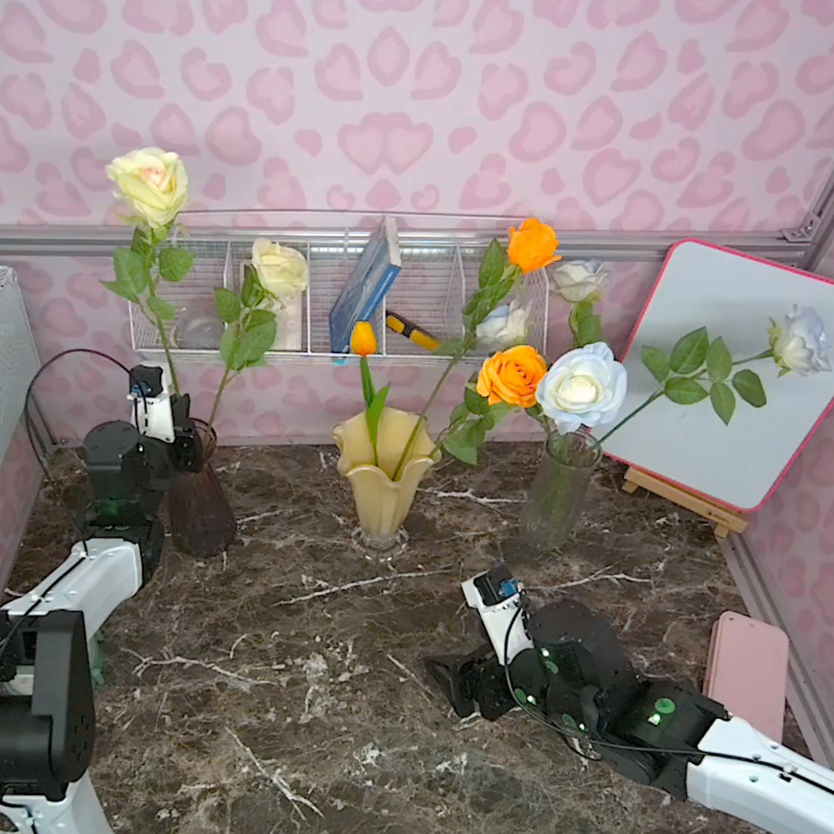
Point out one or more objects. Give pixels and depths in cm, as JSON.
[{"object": "yellow utility knife", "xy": [401, 323], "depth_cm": 99.9}]
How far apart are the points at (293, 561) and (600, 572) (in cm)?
47.2
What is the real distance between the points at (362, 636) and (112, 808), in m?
0.386
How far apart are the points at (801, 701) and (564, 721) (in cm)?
52.5
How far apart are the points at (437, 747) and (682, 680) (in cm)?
35.5
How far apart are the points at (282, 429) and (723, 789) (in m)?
0.910
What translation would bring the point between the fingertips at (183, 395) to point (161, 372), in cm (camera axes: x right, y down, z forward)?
0.2, -0.8, -12.0
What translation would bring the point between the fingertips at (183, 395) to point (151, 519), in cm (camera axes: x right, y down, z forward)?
0.0, 15.7, -15.4
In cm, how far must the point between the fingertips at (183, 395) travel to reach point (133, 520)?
22.0
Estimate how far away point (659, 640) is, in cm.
97.8
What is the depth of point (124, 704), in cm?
92.8
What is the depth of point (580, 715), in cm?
61.7
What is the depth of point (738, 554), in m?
1.101
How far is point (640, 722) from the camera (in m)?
0.571
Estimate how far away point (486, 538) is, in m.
1.099
